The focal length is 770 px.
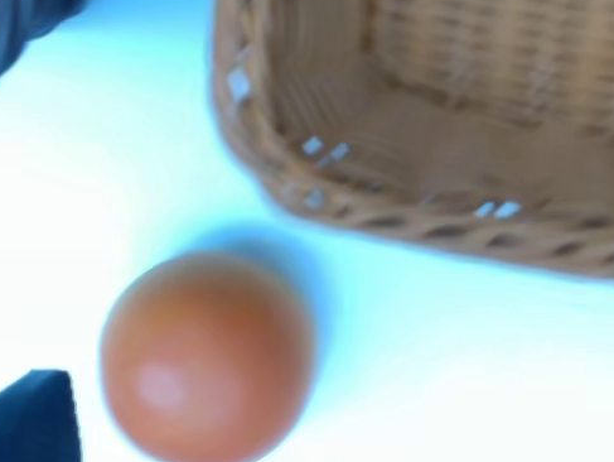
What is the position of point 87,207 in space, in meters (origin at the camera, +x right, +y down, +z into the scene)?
(-0.075, -0.008, 0.269)

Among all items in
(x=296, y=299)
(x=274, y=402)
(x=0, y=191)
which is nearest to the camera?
(x=274, y=402)

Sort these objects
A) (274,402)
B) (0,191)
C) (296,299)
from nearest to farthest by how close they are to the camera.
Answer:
(274,402) < (296,299) < (0,191)

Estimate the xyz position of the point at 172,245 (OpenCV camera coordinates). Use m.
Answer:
(-0.046, 0.005, 0.268)

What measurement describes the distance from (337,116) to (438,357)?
0.102 meters

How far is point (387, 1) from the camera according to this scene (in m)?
0.232

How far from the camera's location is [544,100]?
0.763 ft

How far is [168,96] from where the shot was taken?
0.859 ft

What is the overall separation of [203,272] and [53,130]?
83 millimetres

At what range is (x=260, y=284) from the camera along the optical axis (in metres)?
0.230

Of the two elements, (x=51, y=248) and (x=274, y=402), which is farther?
(x=51, y=248)

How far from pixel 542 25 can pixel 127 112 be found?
0.453 feet

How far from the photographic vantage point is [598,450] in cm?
26.5

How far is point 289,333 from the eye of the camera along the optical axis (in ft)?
0.740

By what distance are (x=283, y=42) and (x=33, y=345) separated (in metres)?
0.150

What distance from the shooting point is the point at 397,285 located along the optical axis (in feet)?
0.865

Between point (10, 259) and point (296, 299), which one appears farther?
point (10, 259)

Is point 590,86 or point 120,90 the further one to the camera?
point 120,90

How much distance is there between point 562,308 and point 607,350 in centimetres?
2.1

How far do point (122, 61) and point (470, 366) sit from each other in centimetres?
15.7

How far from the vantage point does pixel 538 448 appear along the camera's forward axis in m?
0.266

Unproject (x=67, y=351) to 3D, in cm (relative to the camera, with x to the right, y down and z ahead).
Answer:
(-8.3, 4.2, 27.6)

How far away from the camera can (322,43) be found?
208mm
